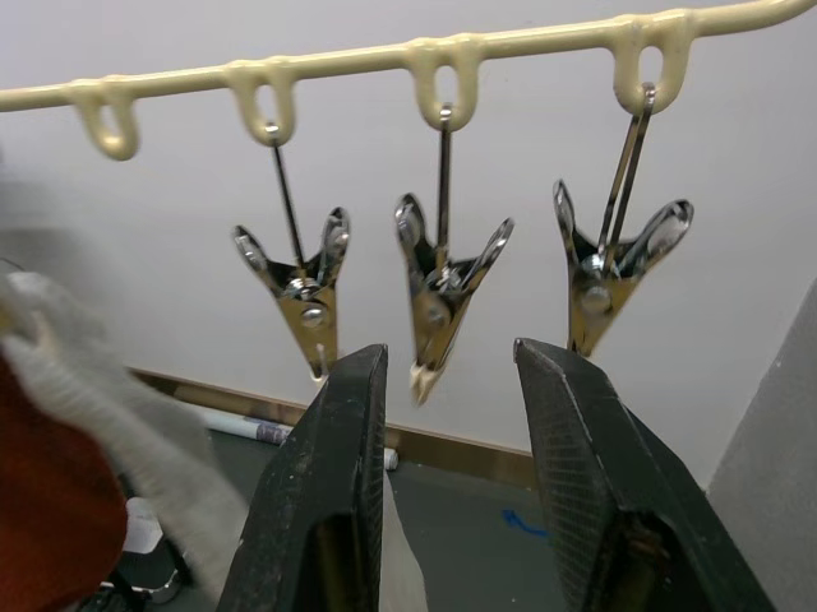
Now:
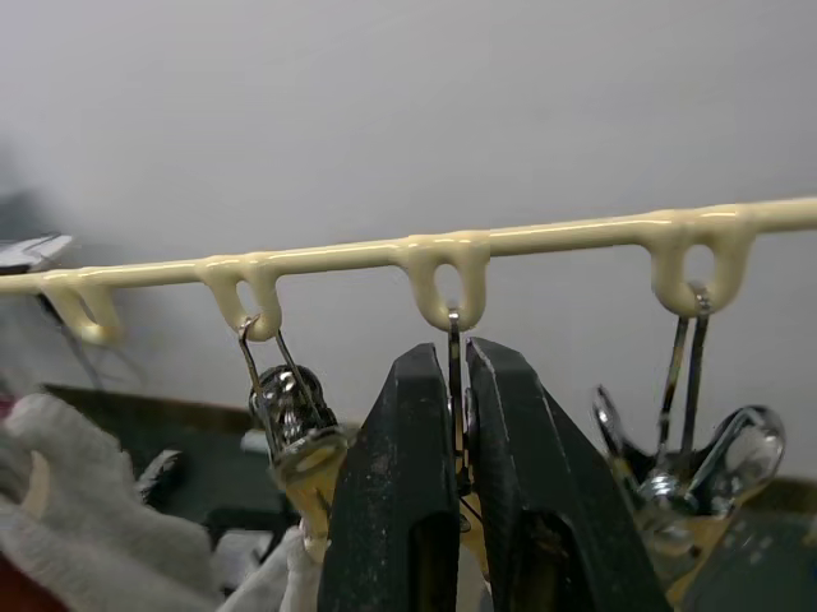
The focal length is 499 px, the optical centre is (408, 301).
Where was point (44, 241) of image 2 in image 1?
out of view
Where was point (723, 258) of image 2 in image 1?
moved
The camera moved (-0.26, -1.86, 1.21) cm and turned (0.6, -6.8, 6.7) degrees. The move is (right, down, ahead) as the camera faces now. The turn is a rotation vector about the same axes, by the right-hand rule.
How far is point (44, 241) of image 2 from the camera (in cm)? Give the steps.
In image 1: out of view, so can't triangulate
Depth ≈ 97.3 cm
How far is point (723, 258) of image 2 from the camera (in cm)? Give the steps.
In image 1: it moved, so can't triangulate
Depth ≈ 11.0 cm
